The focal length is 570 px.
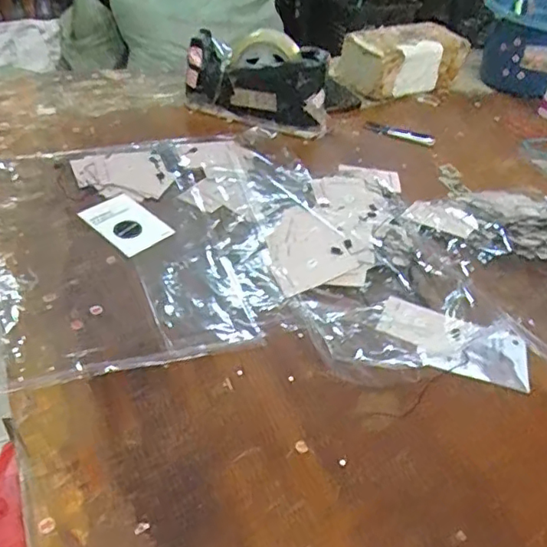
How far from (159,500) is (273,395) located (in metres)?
0.123

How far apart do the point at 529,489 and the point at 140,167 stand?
522 mm

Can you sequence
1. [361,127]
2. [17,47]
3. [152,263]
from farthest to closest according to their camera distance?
[17,47], [361,127], [152,263]

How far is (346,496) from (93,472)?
18.1 centimetres

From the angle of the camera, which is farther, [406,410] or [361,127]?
[361,127]

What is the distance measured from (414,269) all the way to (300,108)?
1.043 feet

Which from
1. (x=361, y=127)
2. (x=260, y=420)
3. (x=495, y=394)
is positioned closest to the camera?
(x=260, y=420)

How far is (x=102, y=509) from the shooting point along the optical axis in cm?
38.6

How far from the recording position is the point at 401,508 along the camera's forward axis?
415 mm

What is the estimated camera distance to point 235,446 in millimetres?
435

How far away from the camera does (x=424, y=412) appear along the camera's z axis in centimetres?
48.1

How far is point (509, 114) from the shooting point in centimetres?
92.2

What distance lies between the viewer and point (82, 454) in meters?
0.414

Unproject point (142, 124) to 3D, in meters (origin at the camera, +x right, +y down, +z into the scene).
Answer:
(-0.186, -0.210, 0.805)

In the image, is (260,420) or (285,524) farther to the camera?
(260,420)

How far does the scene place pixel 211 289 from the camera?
1.815 feet

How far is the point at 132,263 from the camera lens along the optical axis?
1.899 feet

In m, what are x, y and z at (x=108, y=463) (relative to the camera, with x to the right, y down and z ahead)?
(-0.119, 0.136, 0.411)

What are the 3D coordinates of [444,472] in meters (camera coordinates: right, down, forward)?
(0.132, 0.153, 0.443)

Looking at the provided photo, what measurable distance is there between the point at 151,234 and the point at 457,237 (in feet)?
1.080

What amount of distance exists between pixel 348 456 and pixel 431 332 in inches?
6.00

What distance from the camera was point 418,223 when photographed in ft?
2.102

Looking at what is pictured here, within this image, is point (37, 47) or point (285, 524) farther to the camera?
point (37, 47)
